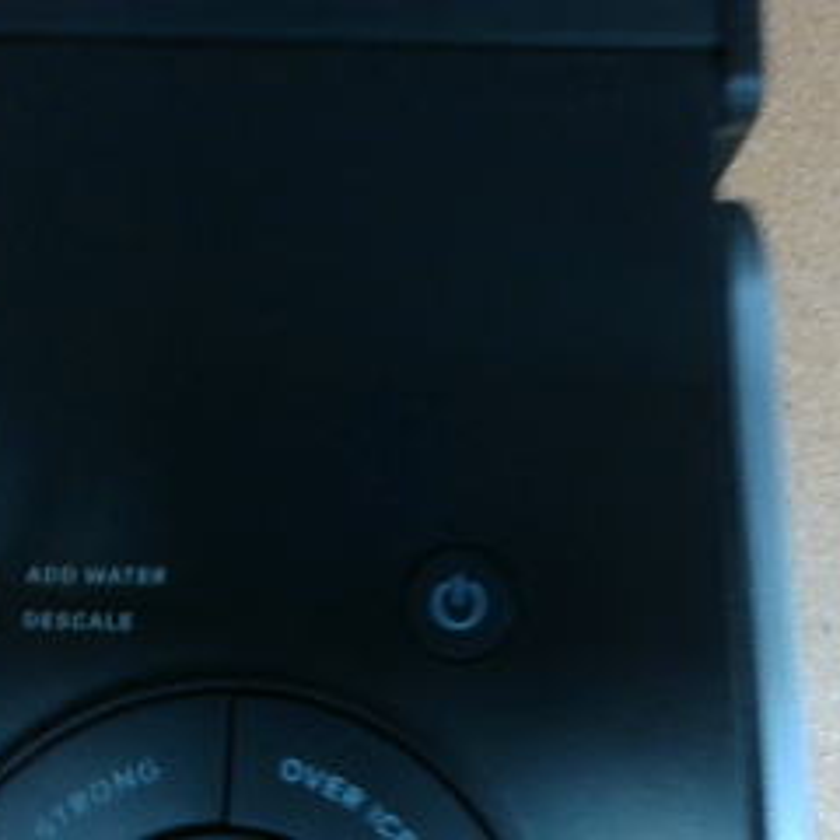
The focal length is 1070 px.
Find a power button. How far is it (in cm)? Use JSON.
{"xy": [460, 596], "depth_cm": 11.5}
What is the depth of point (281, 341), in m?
0.120
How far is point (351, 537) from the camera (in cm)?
11.6
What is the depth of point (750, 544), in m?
0.116
